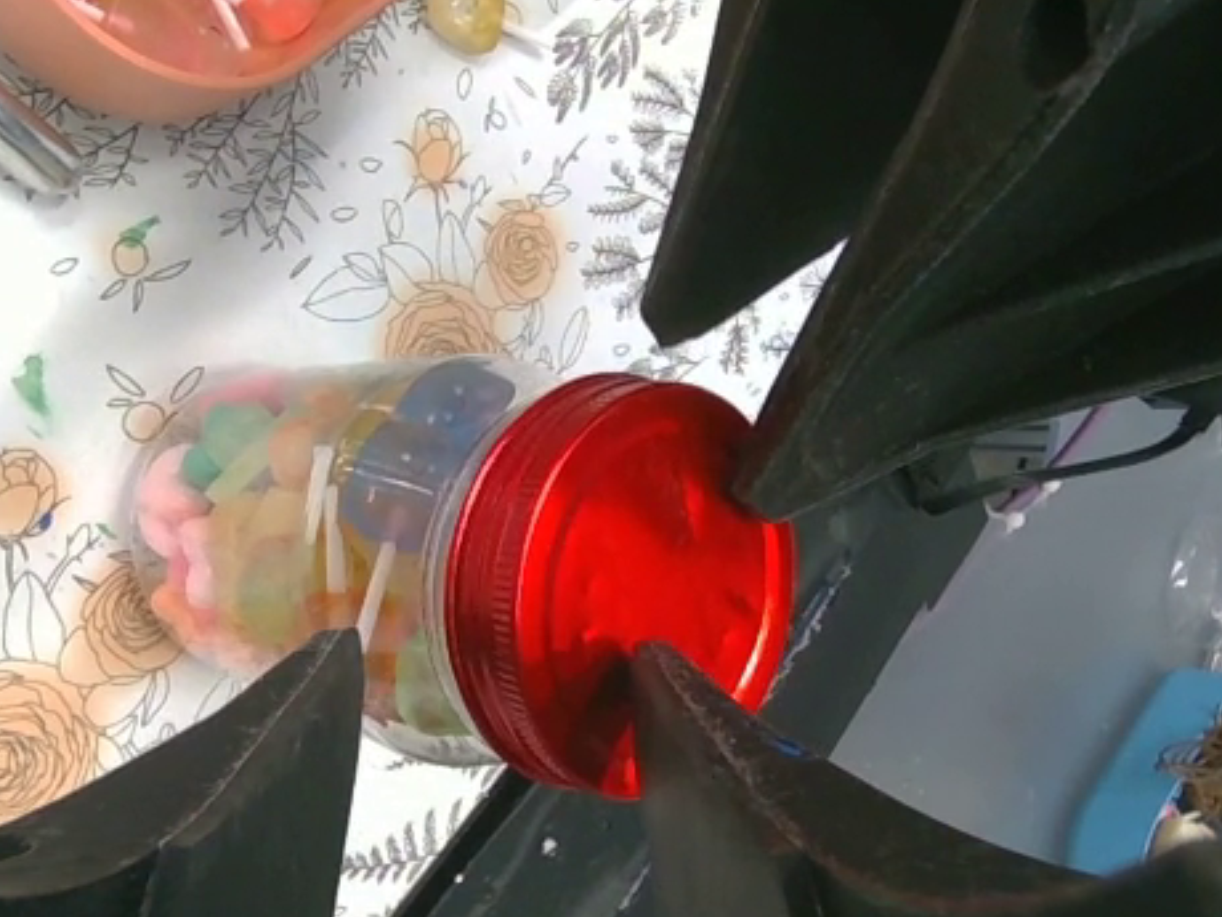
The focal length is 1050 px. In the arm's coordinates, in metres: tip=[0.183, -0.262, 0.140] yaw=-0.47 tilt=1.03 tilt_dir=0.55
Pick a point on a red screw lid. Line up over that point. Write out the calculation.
Red screw lid: pixel (604, 538)
Spot straight below the gripper: (492, 659)
Offset right in the picture ≈ 0.011 m
Offset up in the picture ≈ 0.018 m
Picture right, in the arm's axes = (cos(yaw), sin(yaw)) = (cos(-0.47), sin(-0.47)) = (0.892, -0.453)
Picture up, in the arm's axes = (-sin(yaw), cos(yaw)) = (0.453, 0.892)
Move = offset right × picture right + offset up × picture up = 0.011 × (0.892, -0.453) + 0.018 × (0.453, 0.892) = (0.018, 0.011) m
New position = tip + move = (0.183, -0.262) + (0.018, 0.011) = (0.201, -0.251) m
Length of the move = √(0.018² + 0.011²) = 0.021 m
Lined up already (within 0.02 m)? 0.021 ≥ 0.02, so no
